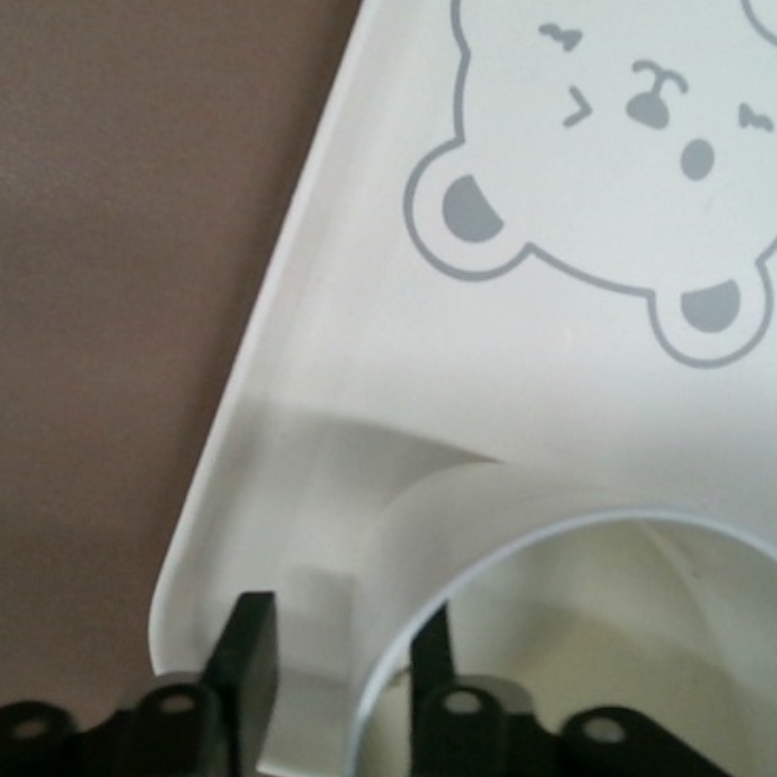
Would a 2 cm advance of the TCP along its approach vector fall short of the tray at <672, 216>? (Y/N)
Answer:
Y
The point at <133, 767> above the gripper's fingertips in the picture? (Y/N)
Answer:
N
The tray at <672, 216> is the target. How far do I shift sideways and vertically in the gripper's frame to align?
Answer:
7.7 cm to the right / 9.4 cm up
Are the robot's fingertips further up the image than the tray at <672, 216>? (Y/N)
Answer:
N
